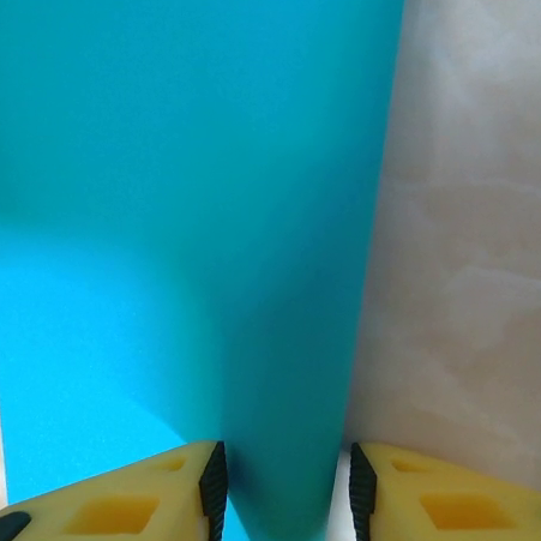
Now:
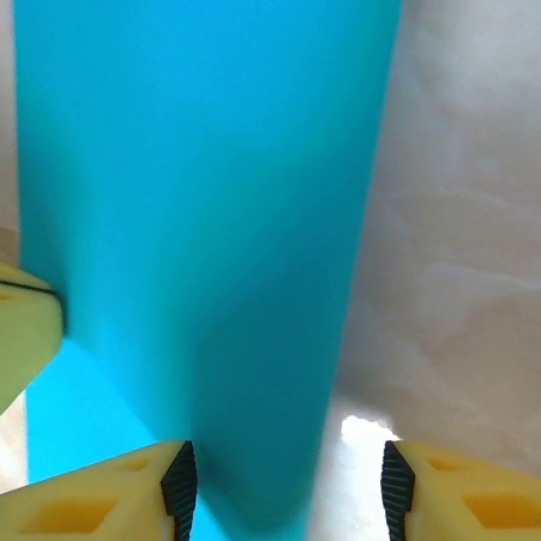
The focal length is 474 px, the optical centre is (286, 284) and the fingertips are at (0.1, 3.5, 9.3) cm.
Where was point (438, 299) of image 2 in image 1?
[469, 308]
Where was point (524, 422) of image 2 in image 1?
out of view
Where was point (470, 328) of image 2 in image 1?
[508, 342]
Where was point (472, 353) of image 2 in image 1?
[510, 372]
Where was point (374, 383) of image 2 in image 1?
[397, 402]
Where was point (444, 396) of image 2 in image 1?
[478, 420]
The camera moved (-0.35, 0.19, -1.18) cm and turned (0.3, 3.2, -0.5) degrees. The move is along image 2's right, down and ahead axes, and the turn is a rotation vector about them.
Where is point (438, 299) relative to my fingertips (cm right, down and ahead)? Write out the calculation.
In image 1: (469, 308)
Lens distortion: small, but the parallax is too slight for a reliable depth
Depth by eye ≈ 9.2 cm
Right of the camera = (x - centre x) * depth / focal length = (438 - 286) * 9.2 / 474 = 3.0 cm
Down from the camera = (y - centre y) * depth / focal length = (299 - 284) * 9.2 / 474 = 0.3 cm
From the fingertips = (right, down, depth) - fingertips = (3.0, 0.3, 9.2) - (0.1, 3.5, 9.3) = (2.9, -3.2, -0.1) cm
Between the fingers? no
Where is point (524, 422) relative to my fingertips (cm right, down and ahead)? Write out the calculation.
In image 1: out of view, so can't triangulate
Depth by eye ≈ 9.3 cm
Right of the camera = (x - centre x) * depth / focal length = (524 - 286) * 9.3 / 474 = 4.7 cm
Down from the camera = (y - centre y) * depth / focal length = (422 - 284) * 9.3 / 474 = 2.7 cm
From the fingertips = (right, down, depth) - fingertips = (4.7, 2.7, 9.3) - (0.1, 3.5, 9.3) = (4.6, -0.8, 0.0) cm
Between the fingers? maybe
